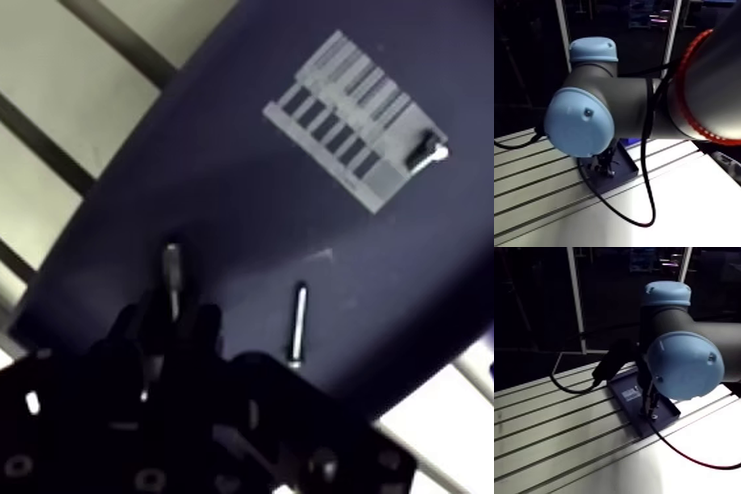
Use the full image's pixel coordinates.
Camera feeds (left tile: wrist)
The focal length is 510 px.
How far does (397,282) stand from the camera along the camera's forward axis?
0.573 ft

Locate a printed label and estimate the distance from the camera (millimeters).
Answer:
(353, 110), 153 millimeters

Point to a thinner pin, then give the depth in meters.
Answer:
[297,321], 0.180 meters

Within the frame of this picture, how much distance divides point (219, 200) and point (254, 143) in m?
0.02

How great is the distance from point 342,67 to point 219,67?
0.124 feet

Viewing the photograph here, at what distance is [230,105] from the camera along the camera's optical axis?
6.10 inches

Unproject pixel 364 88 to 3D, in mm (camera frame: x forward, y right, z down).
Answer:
(149, 36, -50)

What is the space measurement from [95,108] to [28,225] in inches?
2.20

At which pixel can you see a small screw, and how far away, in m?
[438,151], 0.148 m

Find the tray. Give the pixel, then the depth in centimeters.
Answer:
(262,217), 16.9 centimeters

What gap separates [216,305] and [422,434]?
115mm

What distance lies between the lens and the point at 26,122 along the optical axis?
17.4 centimetres

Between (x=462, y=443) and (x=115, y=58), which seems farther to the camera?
(x=462, y=443)

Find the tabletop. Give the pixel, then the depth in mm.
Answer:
(25,61), 161 mm

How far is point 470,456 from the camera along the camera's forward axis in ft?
0.70

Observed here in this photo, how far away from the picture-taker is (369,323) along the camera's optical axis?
182mm

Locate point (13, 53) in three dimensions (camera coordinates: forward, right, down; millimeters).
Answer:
(160, -85, -71)

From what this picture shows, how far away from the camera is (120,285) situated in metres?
0.18

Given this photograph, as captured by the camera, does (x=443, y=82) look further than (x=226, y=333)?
No

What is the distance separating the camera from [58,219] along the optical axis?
7.25 inches

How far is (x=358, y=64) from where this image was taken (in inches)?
5.77

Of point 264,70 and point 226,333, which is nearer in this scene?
point 264,70
